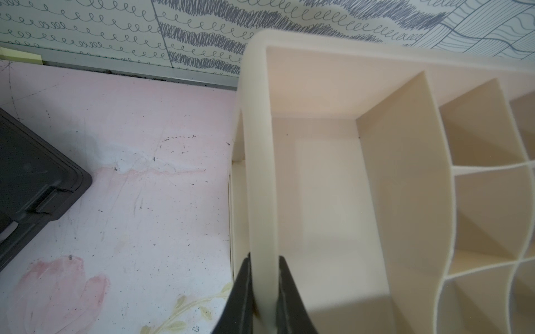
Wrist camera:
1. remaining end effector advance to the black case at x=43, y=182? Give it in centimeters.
about 12.7 cm
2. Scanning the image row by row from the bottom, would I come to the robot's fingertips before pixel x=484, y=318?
no
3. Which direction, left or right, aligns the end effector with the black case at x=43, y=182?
left
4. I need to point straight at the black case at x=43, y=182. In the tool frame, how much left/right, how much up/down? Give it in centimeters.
26.3 cm left, 3.3 cm down
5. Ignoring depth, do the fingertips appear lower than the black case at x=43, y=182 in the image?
yes
